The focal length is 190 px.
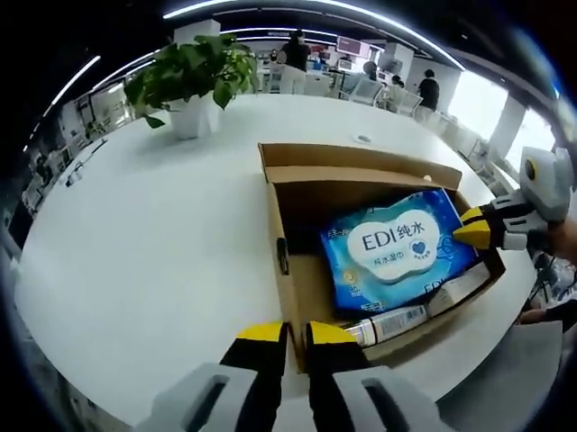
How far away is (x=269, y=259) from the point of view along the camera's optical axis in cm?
22.3

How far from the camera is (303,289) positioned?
0.627 feet

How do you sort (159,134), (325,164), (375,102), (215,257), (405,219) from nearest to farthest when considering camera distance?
1. (405,219)
2. (215,257)
3. (325,164)
4. (159,134)
5. (375,102)

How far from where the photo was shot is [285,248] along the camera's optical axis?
128 mm

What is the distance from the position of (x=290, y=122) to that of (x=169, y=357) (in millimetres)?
602

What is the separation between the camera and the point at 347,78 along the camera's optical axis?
6.268 ft

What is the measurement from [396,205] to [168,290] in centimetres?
29.2

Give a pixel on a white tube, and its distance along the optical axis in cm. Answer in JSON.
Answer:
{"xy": [390, 322], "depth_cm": 15.5}

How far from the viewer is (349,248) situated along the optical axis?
0.638ft

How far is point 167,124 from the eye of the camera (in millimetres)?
502

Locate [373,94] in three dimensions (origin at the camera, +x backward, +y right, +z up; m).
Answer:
(-1.931, 1.055, 1.954)

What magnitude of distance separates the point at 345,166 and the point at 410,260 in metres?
0.215

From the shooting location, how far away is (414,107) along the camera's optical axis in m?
2.046

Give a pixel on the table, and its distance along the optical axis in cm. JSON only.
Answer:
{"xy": [153, 234], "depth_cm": 22.5}

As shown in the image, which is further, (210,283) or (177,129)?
(177,129)

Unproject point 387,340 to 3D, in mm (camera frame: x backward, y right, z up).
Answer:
(-147, 86, -101)

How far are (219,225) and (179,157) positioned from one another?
0.835ft

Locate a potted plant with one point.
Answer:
(190, 83)

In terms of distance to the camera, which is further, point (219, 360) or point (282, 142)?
point (282, 142)

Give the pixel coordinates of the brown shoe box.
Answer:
(287, 220)

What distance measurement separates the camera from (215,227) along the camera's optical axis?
9.62 inches
